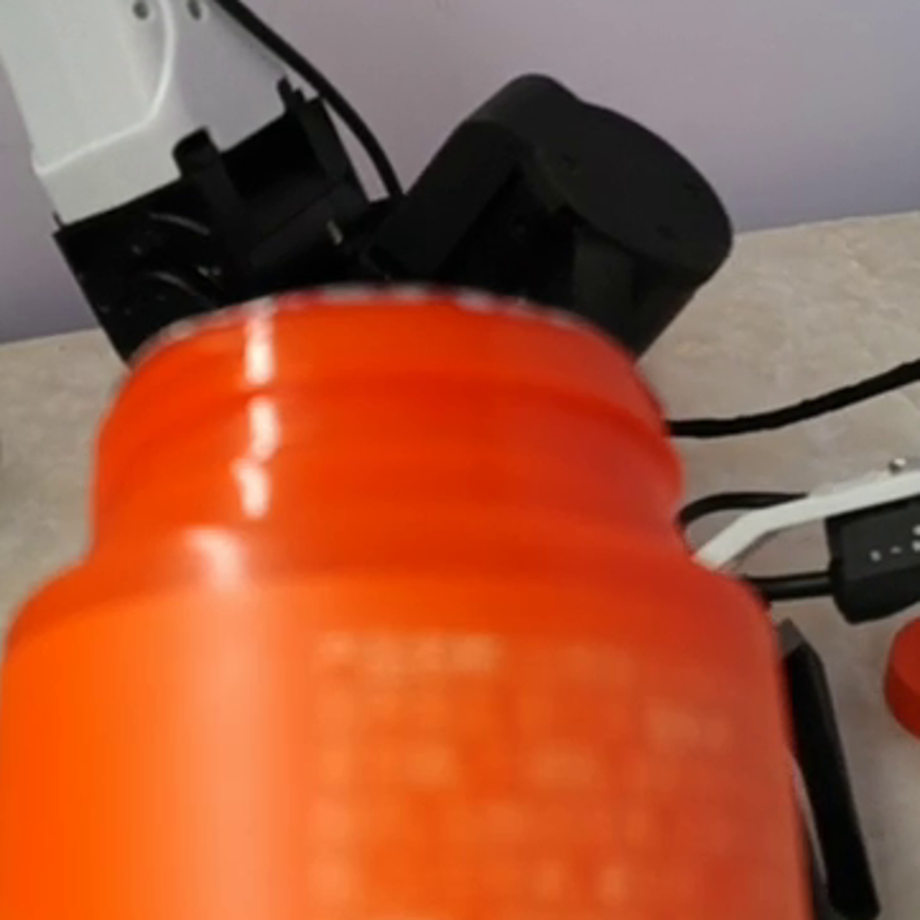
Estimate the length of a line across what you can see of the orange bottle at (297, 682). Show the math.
Actual span ≈ 4.3 cm
Edges: (1, 682), (776, 682)
Span in pixels = 776 - 1 = 775 px
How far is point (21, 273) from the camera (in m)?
0.750
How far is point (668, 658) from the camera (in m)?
0.063
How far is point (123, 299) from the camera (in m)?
0.345
